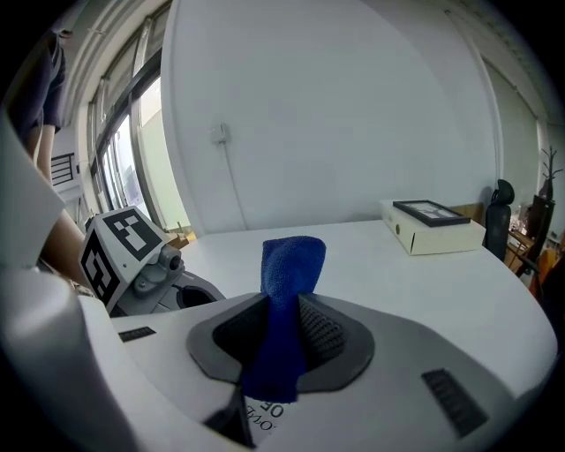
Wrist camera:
<question>How far away from the viewer does the surface at (304, 154) sit?
1) 51.4 cm
2) 15.7 cm
3) 28.4 cm</question>
<answer>1) 51.4 cm</answer>
<question>I'm trying to tell which is farther from the camera, the surface at (268, 260) or the surface at (335, 156).
1) the surface at (335, 156)
2) the surface at (268, 260)</question>
<answer>1) the surface at (335, 156)</answer>
<question>For the log: distance between the surface at (172, 267) and the surface at (335, 156)?
1) 133.0 cm
2) 61.1 cm</question>
<answer>2) 61.1 cm</answer>
<question>which is deeper the surface at (172, 267) or the surface at (177, 163)
1) the surface at (172, 267)
2) the surface at (177, 163)</question>
<answer>2) the surface at (177, 163)</answer>
<question>The surface at (398, 260) is how far from the camera?
1) 23.5 cm
2) 46.5 cm
3) 16.7 cm
4) 33.0 cm</question>
<answer>1) 23.5 cm</answer>
<question>What's the spatial distance between the surface at (177, 163) and the surface at (398, 260)?
1) 174.1 cm
2) 102.8 cm</question>
<answer>2) 102.8 cm</answer>
<question>is the surface at (352, 249) closer than 20 cm to the camera
1) No
2) Yes</question>
<answer>1) No</answer>
